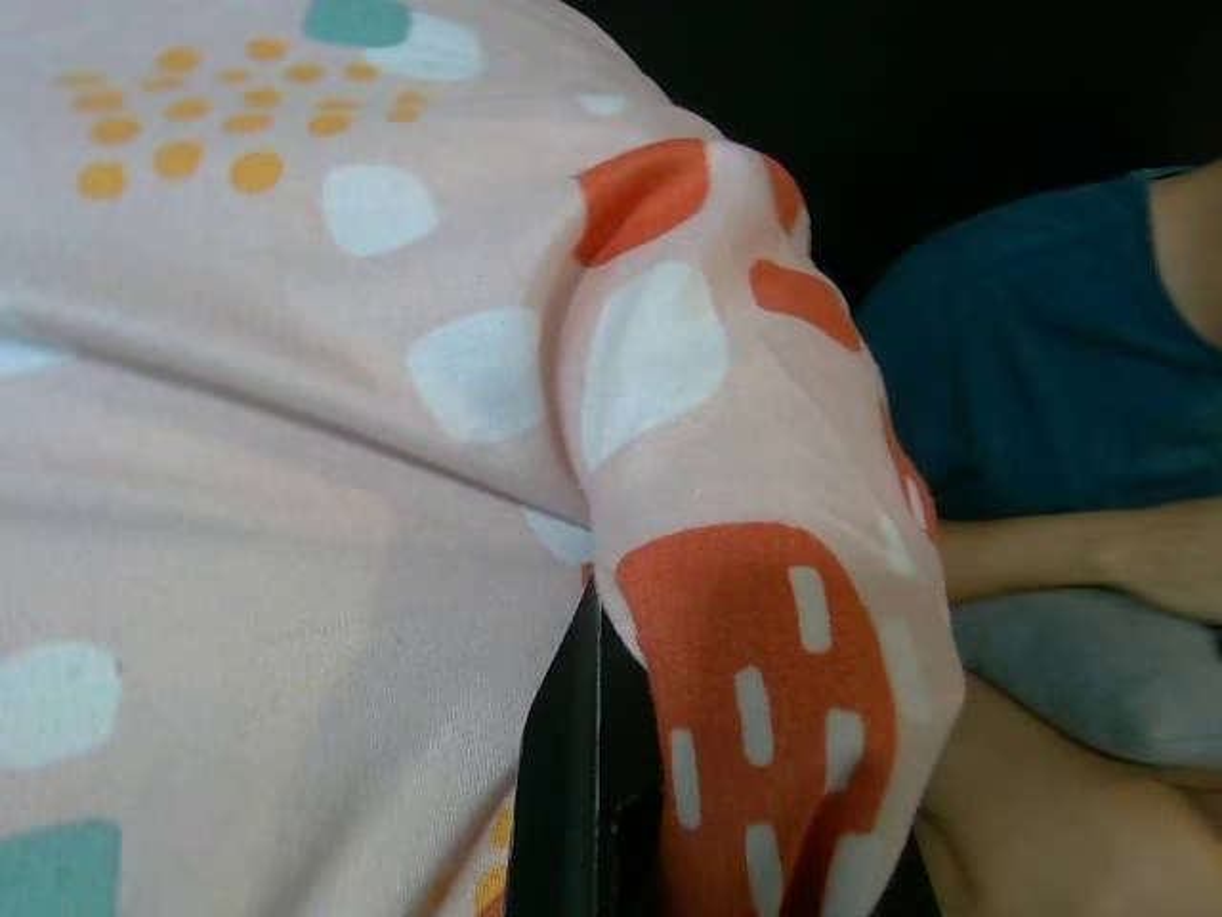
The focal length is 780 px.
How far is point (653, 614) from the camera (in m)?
0.066
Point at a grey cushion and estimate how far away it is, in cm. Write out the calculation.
Pixel: (1121, 673)
Edges: (1072, 735), (1120, 594)
Size in pixels = sqrt((1120 - 1072)^2 + (735 - 594)^2) = 149 px
Actual size ≈ 9.1 cm
Distance = focal length * actual size / size in pixels = 780 * 9.1 / 149 = 47.6 cm
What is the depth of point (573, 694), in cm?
7.0
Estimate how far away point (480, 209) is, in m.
0.113
